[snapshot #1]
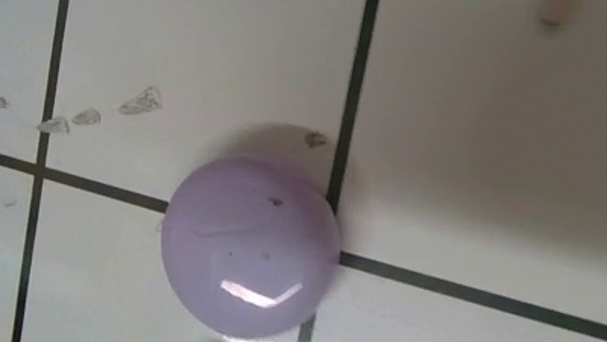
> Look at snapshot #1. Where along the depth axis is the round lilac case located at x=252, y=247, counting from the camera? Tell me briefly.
0.150 metres or so.
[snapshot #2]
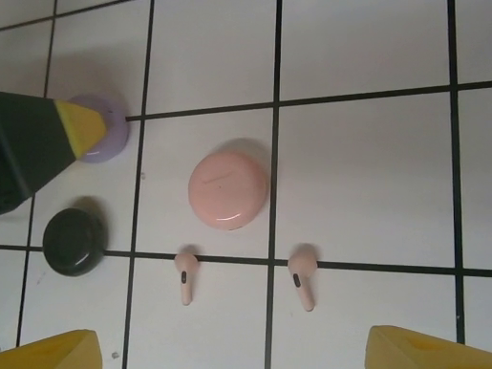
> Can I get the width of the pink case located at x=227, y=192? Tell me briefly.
About 0.049 metres.
